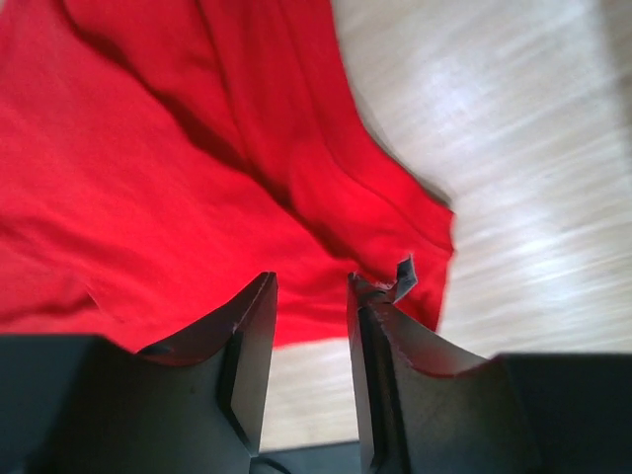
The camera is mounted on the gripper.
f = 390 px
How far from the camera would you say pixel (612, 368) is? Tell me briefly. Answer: That's 3.3 cm.
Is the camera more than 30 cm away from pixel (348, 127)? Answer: no
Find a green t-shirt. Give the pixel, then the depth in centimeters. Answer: I can't find the green t-shirt in this picture.
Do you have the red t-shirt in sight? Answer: yes
